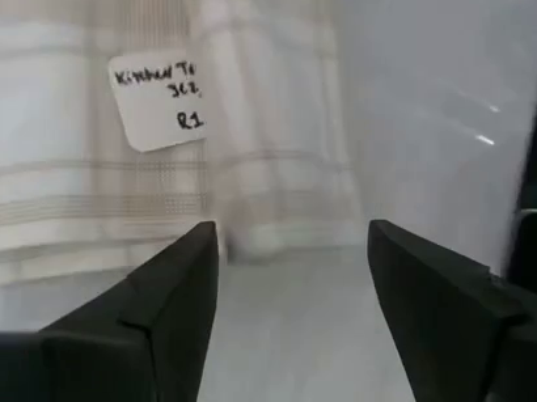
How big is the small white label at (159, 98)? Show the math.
Physical size ≈ 3.7 cm
Edge pixels: (148, 50), (170, 146)
Size in pixels = √((170 - 148)² + (146 - 50)²) = 98 px
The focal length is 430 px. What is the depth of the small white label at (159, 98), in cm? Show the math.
Distance = focal length × physical size / size in pixels = 430 × 3.7 / 98 = 16.2 cm
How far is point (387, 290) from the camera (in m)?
0.094
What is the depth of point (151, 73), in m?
0.157
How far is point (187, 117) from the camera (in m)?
0.158
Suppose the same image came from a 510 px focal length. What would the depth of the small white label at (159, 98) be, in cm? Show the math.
Distance = focal length × physical size / size in pixels = 510 × 3.7 / 98 = 19.3 cm
